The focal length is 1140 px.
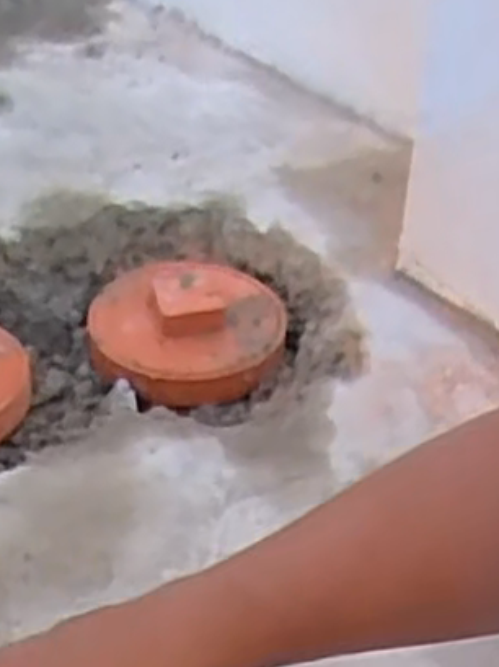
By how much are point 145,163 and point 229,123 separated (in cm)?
13.0

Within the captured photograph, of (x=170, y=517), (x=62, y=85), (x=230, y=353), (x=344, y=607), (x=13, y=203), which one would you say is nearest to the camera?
(x=344, y=607)

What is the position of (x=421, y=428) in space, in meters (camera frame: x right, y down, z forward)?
(0.129, 0.071, 0.869)

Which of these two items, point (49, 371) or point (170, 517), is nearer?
point (170, 517)

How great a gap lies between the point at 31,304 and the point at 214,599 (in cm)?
61.0

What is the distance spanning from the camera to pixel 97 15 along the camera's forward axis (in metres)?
1.499

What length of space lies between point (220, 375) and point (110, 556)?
0.246 m

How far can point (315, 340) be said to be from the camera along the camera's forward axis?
100.1 centimetres

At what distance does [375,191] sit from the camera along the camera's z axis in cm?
114.7

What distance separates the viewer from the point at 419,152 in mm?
951

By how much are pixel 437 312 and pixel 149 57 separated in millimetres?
585

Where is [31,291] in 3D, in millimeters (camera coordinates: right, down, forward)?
(-201, -39, 1046)

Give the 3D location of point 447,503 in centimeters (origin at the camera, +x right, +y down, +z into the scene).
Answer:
(8.0, 6.9, 46.8)

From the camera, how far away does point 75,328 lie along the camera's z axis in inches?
39.84

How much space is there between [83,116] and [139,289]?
1.005 feet

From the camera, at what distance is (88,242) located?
3.500 ft

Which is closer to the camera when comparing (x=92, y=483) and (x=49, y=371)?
(x=92, y=483)

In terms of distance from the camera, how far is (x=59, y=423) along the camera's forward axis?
0.925 m

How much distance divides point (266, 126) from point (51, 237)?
1.017 feet

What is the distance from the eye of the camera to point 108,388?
950mm

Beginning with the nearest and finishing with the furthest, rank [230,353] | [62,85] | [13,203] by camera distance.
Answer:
1. [230,353]
2. [13,203]
3. [62,85]

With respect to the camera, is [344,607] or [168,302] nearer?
[344,607]

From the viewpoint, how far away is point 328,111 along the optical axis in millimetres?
1284
